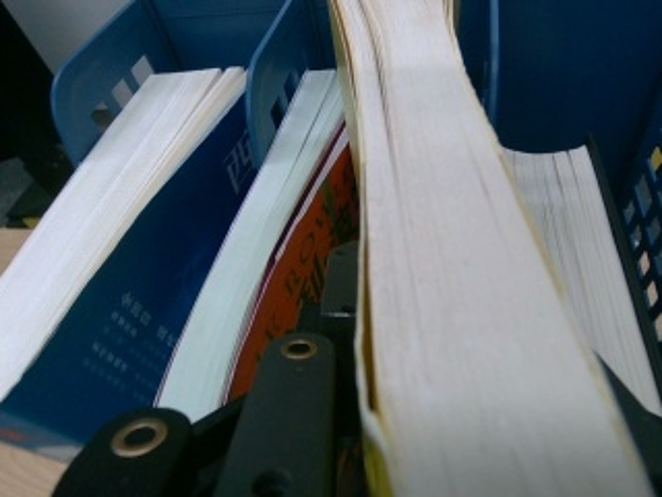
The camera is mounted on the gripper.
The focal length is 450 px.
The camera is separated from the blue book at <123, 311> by 16.4 cm.
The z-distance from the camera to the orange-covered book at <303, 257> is 15.5 cm.
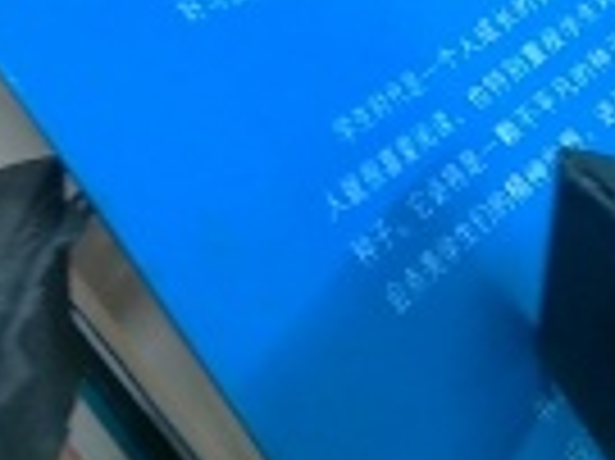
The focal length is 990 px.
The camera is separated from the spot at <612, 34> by 15.1 cm.
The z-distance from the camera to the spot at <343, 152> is 12.9 cm.
